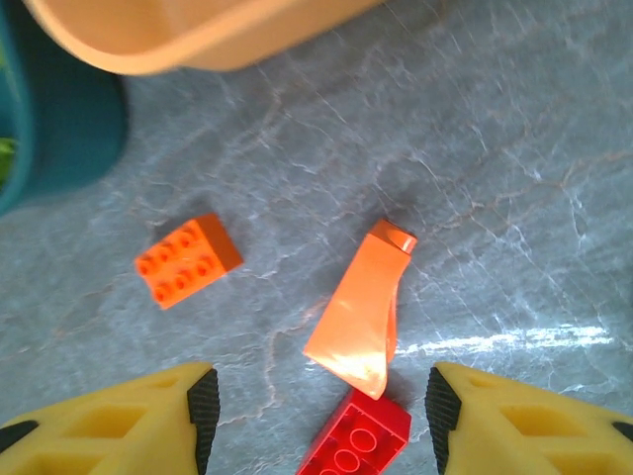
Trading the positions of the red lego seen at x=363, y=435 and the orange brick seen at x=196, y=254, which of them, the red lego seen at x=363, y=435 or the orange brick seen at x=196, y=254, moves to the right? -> The orange brick.
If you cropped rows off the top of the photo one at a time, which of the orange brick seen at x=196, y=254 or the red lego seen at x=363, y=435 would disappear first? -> The orange brick.
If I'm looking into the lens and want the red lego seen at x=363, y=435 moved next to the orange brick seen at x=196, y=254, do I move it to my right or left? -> Right.
